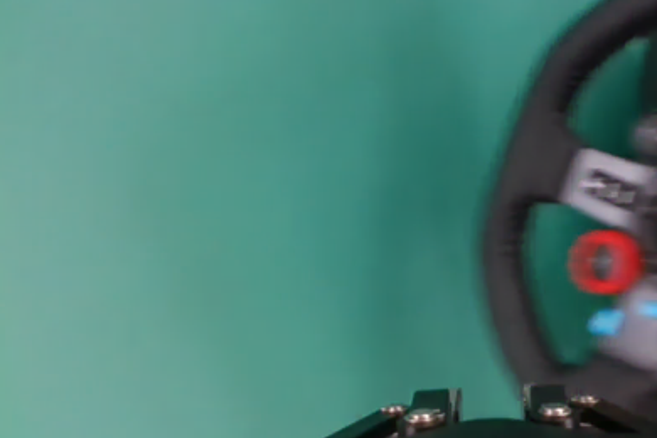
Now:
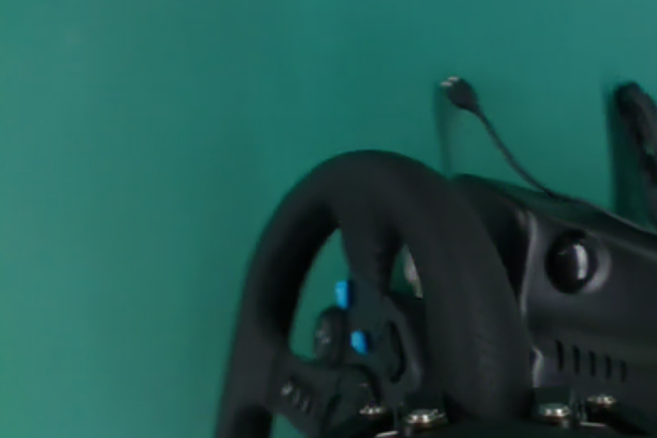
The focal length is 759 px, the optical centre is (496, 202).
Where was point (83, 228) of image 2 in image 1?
[270, 119]
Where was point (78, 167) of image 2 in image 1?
[257, 58]
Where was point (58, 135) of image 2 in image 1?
[231, 28]
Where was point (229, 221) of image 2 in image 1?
[420, 96]
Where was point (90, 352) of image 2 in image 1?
[292, 244]
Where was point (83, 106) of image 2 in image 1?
out of view
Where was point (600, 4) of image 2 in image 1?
out of view
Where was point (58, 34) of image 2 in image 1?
out of view
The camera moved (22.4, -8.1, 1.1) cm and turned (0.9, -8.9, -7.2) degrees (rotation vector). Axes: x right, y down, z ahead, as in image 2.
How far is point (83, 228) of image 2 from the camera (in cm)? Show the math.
Same point in image 1: (270, 119)
Lens distortion: small
Without the rotation = (270, 119) rotated by (-0.9, 8.9, 7.2) degrees = (404, 114)
Parallax in x = 404 - 83 = 321 px
Pixels from centre = 404 - 496 = -92 px
Depth = (focal length · move right - pixels from centre · move ahead) / parallax = (759 · 22.4 - (-92) · 1.1) / 321 = (17001.6 - (-101.2)) / 321 = 17102.8 / 321 = 53.3 cm
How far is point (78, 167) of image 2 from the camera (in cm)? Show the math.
Same point in image 1: (257, 58)
Lens distortion: small
Without the rotation = (257, 58) rotated by (-0.9, 8.9, 7.2) degrees = (400, 54)
Parallax in x = 400 - 78 = 322 px
Pixels from centre = 400 - 496 = -96 px
Depth = (focal length · move right - pixels from centre · move ahead) / parallax = (759 · 22.4 - (-96) · 1.1) / 322 = (17001.6 - (-105.6)) / 322 = 17107.2 / 322 = 53.1 cm
